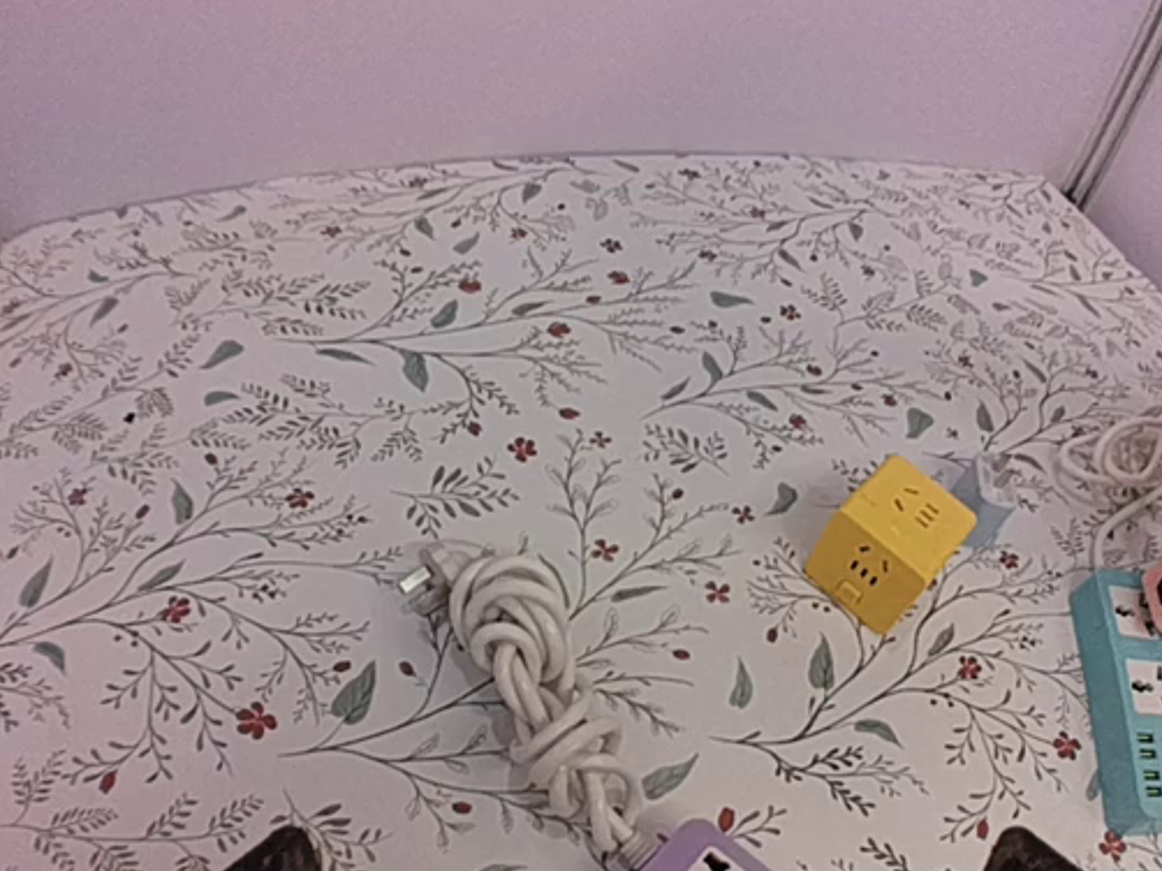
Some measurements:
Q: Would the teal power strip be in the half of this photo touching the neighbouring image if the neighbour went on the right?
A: Yes
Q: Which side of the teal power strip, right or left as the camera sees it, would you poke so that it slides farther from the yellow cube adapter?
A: Left
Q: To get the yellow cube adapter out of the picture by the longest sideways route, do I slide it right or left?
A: Left
